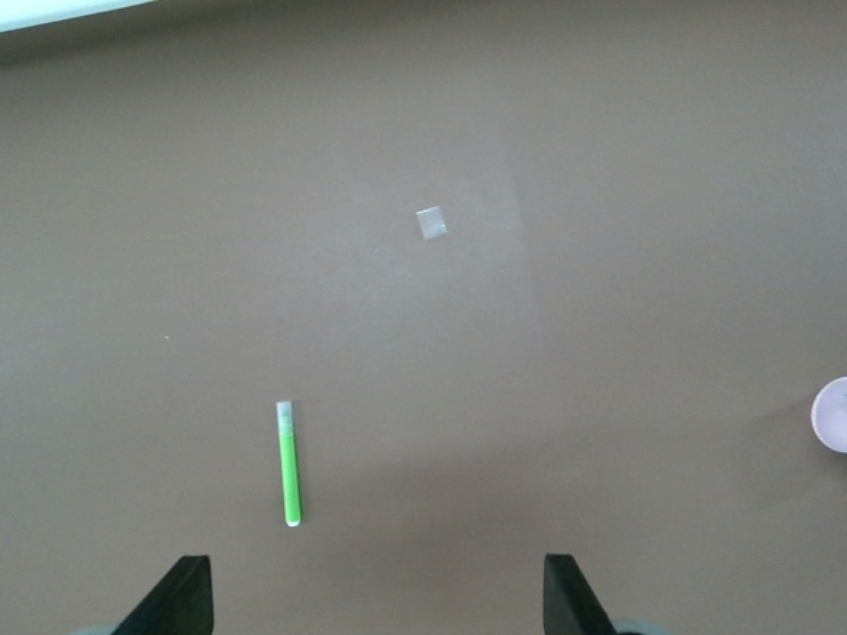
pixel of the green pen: (289, 463)
